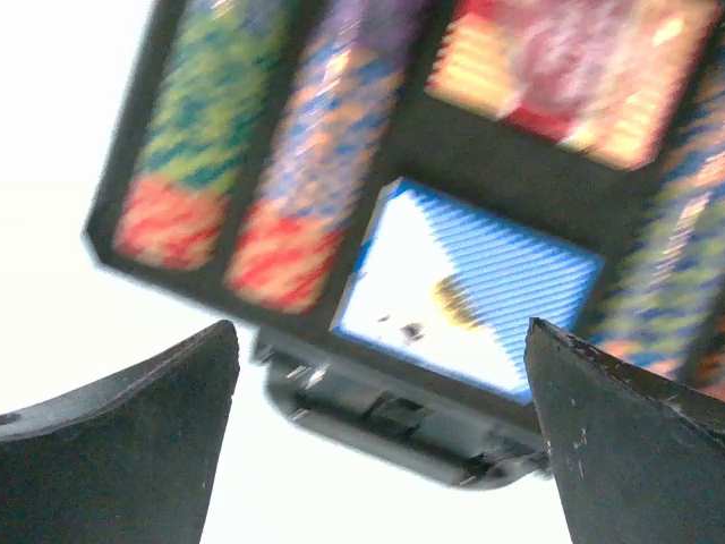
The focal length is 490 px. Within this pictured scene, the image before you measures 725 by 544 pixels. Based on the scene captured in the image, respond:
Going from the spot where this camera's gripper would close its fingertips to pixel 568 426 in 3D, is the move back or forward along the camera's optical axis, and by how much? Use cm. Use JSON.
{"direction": "back", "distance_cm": 3.7}

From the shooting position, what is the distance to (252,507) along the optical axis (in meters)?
0.293

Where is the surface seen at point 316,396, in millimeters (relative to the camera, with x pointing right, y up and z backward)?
(-24, -66, -259)

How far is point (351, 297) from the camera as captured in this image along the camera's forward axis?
0.205 metres

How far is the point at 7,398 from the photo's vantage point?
0.295 meters

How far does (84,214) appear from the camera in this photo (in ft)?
0.898

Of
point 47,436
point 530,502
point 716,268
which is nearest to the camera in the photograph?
point 47,436

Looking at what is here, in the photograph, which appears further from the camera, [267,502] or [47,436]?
[267,502]

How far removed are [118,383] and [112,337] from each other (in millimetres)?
212

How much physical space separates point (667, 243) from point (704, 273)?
1.8cm

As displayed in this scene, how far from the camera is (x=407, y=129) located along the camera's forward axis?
20.0cm

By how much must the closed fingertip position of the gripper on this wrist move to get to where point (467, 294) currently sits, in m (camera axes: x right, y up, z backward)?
(0.038, 0.009, -0.051)

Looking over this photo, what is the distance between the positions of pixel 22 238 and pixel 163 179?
0.138 m

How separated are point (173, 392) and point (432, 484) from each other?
0.218m

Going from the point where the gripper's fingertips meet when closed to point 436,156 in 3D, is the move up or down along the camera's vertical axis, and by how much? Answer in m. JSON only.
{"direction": "up", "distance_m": 0.065}

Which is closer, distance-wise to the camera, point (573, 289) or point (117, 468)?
point (117, 468)

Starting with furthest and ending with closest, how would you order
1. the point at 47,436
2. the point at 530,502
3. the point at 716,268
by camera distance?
the point at 530,502 > the point at 716,268 > the point at 47,436

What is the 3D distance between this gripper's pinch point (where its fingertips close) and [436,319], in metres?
0.059

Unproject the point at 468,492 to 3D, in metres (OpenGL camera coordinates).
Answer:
(0.062, -0.128, -0.280)

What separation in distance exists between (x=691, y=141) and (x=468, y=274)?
0.338 feet

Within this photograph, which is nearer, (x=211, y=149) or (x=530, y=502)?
(x=211, y=149)

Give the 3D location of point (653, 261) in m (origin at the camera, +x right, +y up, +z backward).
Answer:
(0.117, 0.004, -0.191)

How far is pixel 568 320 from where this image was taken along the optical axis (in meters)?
0.199

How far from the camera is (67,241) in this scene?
0.909 ft

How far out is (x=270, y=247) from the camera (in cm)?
19.8

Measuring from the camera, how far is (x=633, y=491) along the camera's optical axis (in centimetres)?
8.3

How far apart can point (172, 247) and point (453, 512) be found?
0.216 m
